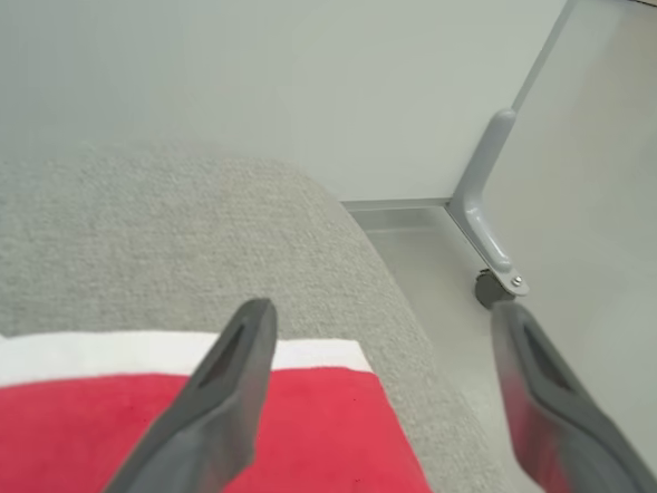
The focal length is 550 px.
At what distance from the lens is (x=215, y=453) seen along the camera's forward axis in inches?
3.11

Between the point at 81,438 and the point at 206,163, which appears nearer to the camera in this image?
the point at 81,438

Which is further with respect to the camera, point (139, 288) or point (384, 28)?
point (384, 28)

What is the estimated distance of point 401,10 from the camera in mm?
611

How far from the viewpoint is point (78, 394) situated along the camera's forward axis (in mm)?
119

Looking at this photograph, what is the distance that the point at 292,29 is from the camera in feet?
1.91

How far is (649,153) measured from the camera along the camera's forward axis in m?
1.54

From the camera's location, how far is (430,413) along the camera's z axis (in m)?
0.22

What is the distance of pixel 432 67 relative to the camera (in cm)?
68.2

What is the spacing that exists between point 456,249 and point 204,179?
718 millimetres

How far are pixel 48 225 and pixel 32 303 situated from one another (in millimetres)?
42

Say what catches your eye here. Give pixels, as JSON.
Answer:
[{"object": "caster", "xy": [493, 290]}]

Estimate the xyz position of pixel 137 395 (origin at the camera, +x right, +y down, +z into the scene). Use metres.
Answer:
(-0.043, 0.034, 0.125)

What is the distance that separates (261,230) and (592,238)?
1065mm

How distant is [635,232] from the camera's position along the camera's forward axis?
1.21 meters

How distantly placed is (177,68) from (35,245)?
400 millimetres

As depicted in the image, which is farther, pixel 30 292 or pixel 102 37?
pixel 102 37

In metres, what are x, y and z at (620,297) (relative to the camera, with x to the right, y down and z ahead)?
(0.562, 0.097, 1.020)
